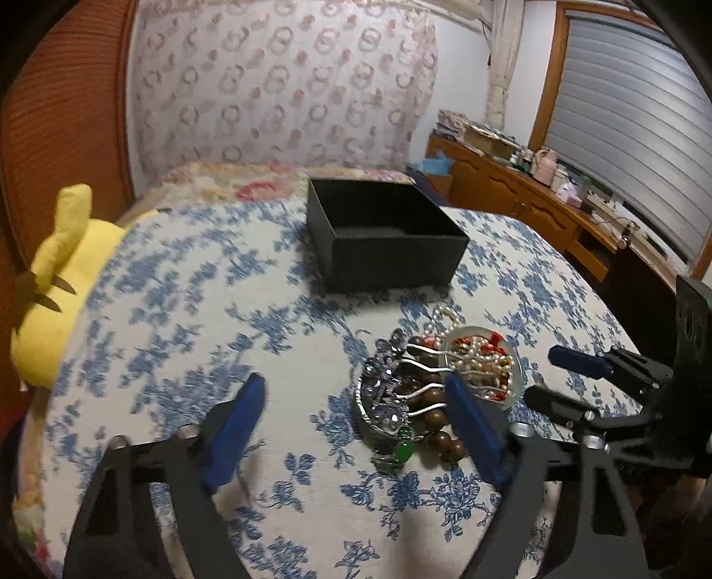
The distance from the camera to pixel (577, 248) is 98.9 centimeters.
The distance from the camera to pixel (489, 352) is 18.5 centimeters.
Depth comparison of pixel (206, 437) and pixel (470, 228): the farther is pixel (470, 228).
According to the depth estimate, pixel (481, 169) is 153.2 centimeters from the camera.
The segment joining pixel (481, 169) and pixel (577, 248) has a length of 86.0 centimeters.
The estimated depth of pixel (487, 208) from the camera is 153.6 centimeters.
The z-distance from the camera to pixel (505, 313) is 25.2 centimeters.
